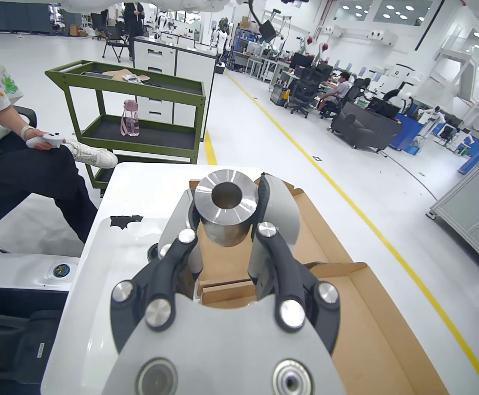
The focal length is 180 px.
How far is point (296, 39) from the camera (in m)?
5.084
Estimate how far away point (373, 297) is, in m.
0.418
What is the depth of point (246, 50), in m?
4.767
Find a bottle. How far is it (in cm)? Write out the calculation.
Pixel: (128, 125)
Opposite edges: (129, 99), (129, 135)
Apparent size = 135 - 99 = 36 px
Actual size ≈ 21.1 cm
Depth = focal length · actual size / apparent size = 180 · 21.1 / 36 = 105.5 cm
